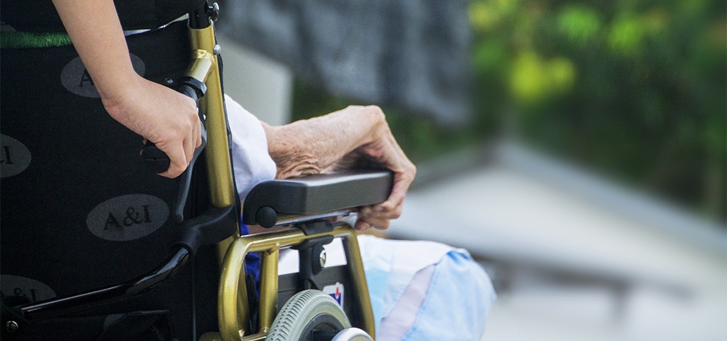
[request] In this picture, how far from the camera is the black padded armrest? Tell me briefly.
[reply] Maybe 1.36 m.
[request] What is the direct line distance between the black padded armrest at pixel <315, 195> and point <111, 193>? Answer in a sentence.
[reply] They're about 0.23 m apart.
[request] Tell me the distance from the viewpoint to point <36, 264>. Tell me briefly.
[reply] 1.28 m.
